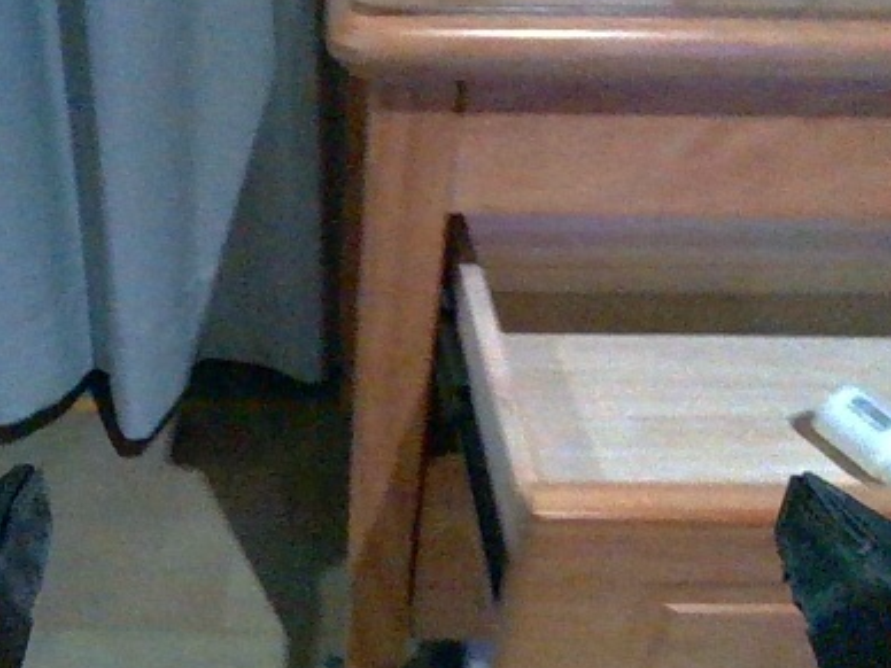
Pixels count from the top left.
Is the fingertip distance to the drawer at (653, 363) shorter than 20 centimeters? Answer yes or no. no
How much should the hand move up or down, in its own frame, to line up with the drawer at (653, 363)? 17.8 centimeters down
